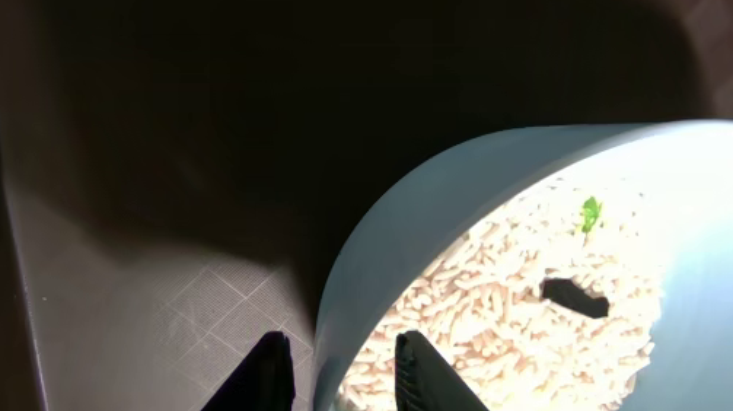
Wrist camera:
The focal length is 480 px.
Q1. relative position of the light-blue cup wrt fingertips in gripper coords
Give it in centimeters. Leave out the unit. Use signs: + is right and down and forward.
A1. (9.4, 2.7, 1.2)

